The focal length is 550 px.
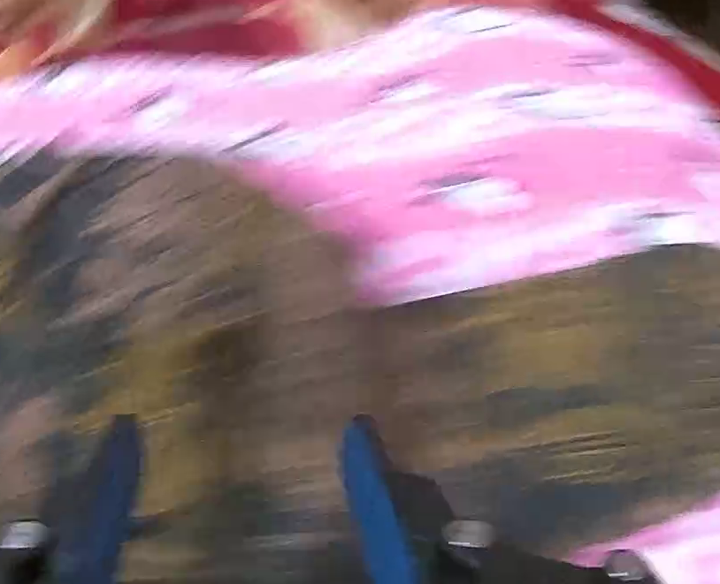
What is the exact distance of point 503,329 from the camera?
0.273m

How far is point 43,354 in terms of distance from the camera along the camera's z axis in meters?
0.235

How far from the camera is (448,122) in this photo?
0.371m

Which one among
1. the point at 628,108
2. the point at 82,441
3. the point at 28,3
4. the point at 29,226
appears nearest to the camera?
the point at 82,441

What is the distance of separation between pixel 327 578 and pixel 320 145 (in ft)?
0.912

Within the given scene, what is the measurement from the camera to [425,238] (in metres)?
0.307

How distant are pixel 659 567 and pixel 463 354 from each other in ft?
0.469

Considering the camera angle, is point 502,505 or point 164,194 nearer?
point 502,505

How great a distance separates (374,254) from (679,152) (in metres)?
0.256

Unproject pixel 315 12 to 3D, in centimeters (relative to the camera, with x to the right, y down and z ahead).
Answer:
(-4.5, -37.8, 67.8)

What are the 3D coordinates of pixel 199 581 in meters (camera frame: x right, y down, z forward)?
(-0.054, 0.107, 0.175)

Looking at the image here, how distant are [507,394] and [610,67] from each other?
1.156 ft

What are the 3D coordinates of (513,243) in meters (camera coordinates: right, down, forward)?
(0.087, -0.027, 0.300)

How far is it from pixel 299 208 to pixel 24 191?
18.1 cm

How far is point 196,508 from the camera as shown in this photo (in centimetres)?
19.0

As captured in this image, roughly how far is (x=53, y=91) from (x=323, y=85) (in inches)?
9.73

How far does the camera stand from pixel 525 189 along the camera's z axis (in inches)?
12.63

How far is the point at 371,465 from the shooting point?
10.1 centimetres

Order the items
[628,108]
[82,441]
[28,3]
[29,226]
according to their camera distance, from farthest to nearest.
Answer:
[28,3], [628,108], [29,226], [82,441]

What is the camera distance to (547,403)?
9.74 inches

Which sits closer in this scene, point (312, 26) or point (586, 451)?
point (586, 451)

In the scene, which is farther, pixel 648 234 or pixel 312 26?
pixel 312 26

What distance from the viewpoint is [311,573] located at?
0.183m
